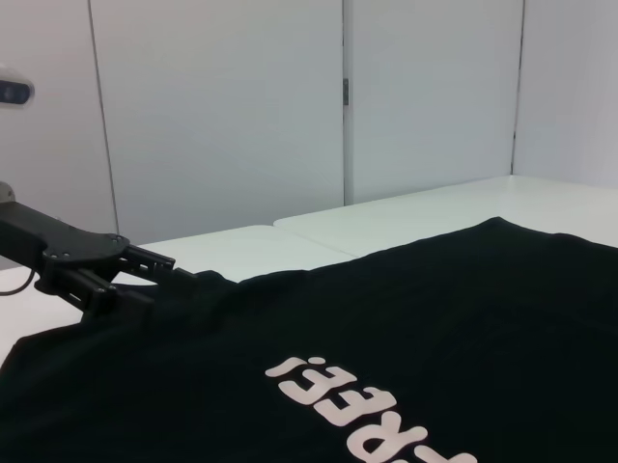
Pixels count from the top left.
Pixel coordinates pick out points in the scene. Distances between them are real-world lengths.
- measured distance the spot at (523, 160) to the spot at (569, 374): 834 mm
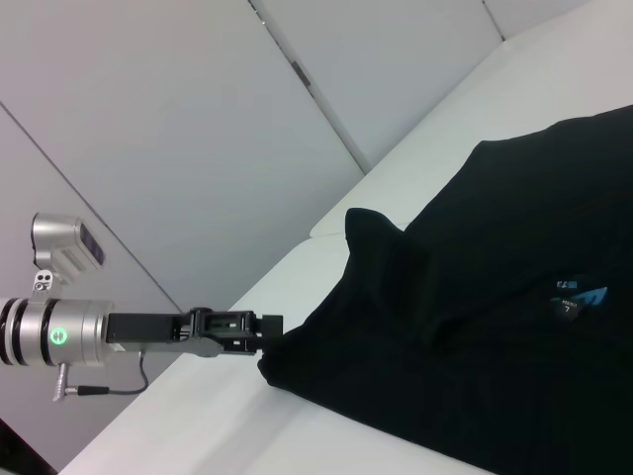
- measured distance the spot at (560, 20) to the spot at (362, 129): 385 mm
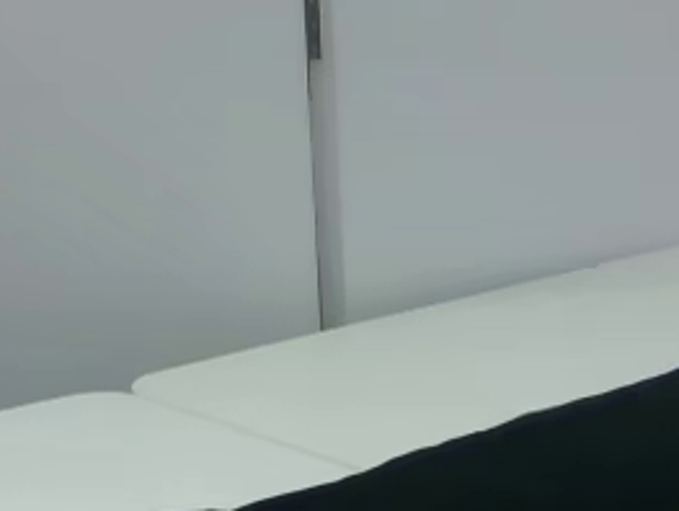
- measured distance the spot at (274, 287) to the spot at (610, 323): 217 mm
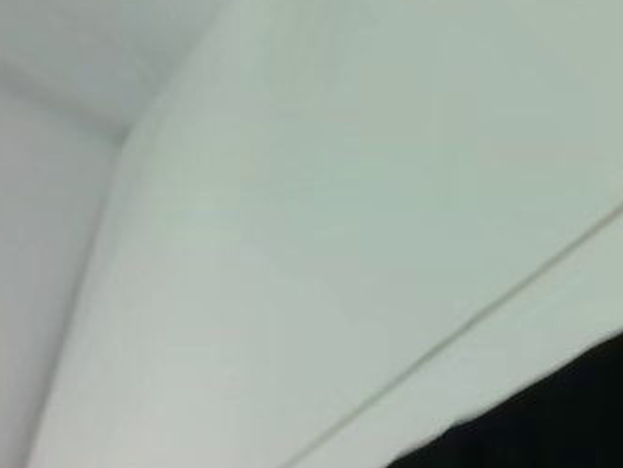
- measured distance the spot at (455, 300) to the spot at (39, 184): 735 mm
